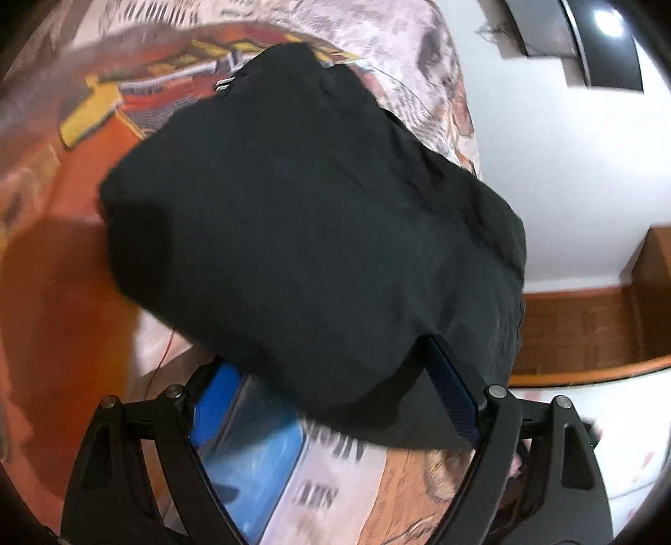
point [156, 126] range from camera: 8.8 centimeters.
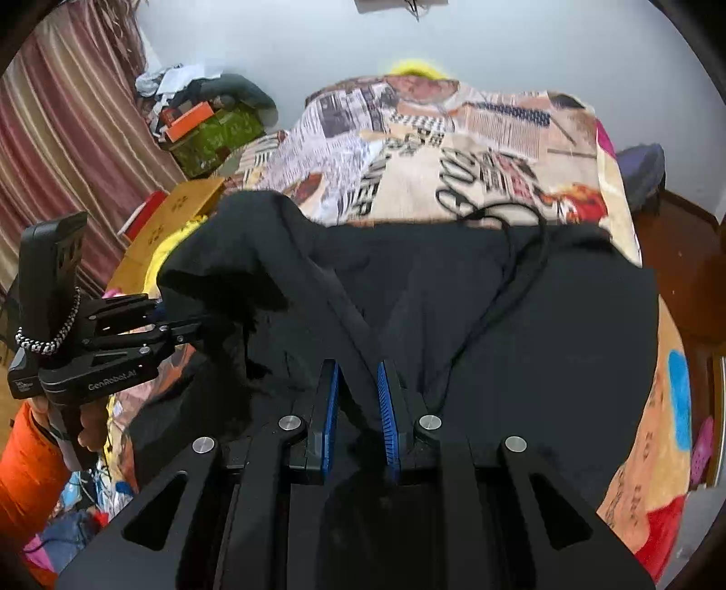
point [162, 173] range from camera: 132.6 centimeters.
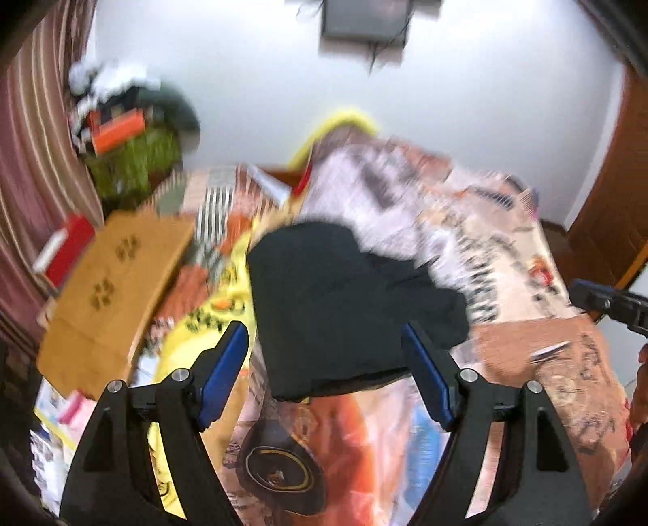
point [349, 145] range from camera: 55.2 centimeters.
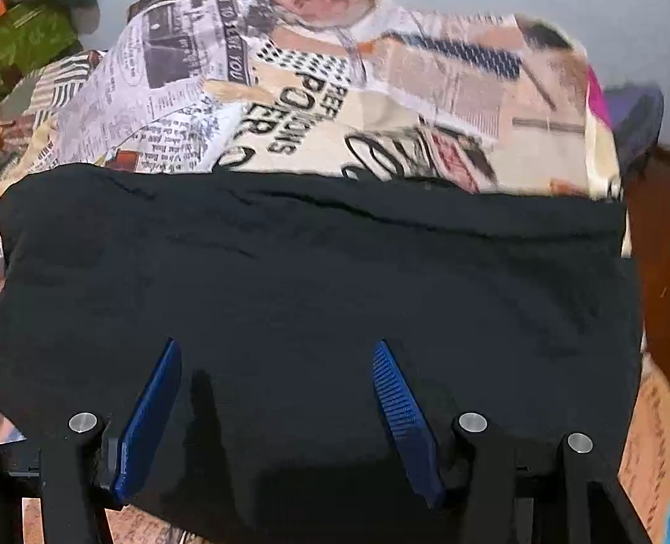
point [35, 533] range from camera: 13.9 centimeters.
